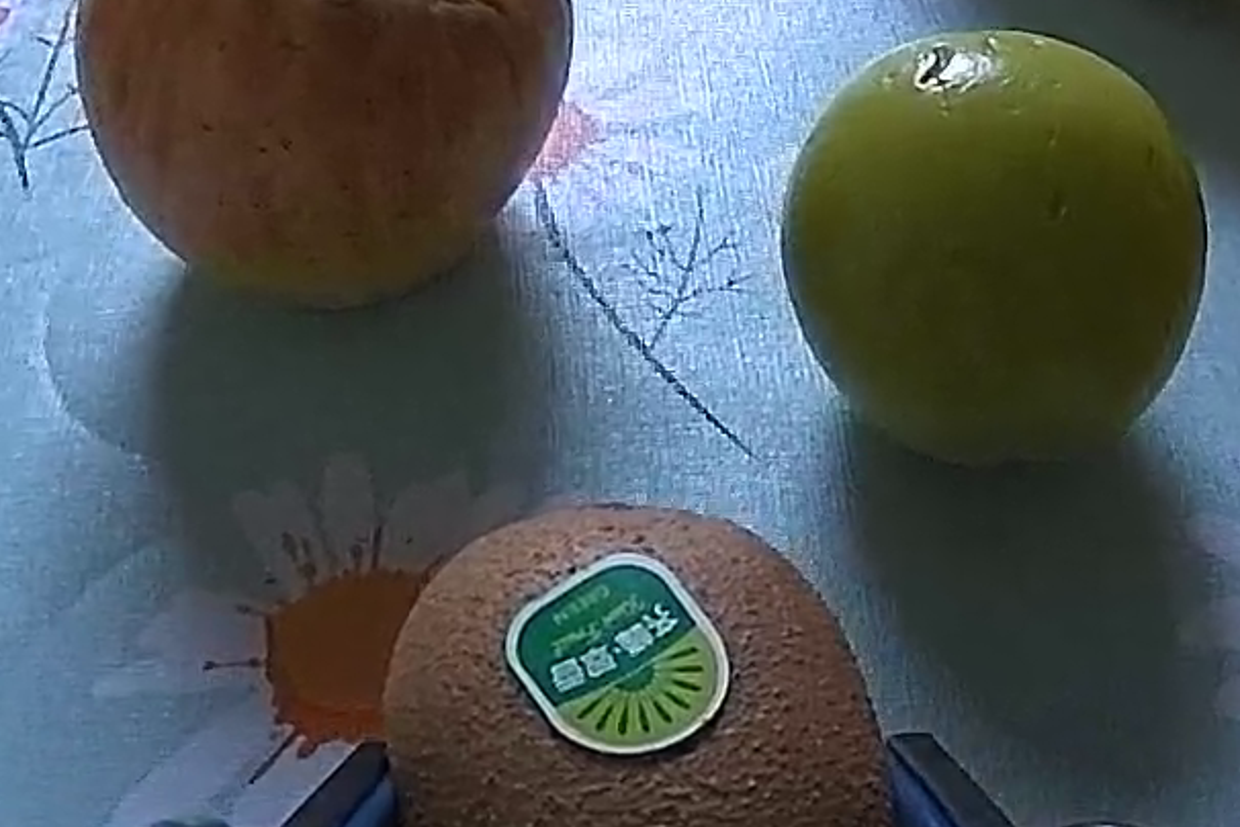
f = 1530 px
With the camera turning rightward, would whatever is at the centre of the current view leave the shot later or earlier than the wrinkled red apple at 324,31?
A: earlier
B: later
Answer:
B: later
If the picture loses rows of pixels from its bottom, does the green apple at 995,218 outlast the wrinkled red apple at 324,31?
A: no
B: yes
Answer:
A: no
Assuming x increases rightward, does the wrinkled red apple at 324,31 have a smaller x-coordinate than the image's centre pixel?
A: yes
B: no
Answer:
A: yes
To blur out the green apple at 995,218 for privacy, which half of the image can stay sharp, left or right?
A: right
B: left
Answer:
B: left
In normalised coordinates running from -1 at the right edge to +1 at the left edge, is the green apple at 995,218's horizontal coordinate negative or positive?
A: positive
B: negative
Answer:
B: negative
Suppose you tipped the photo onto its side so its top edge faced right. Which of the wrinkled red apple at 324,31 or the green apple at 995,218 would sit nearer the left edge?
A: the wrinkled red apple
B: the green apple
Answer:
B: the green apple
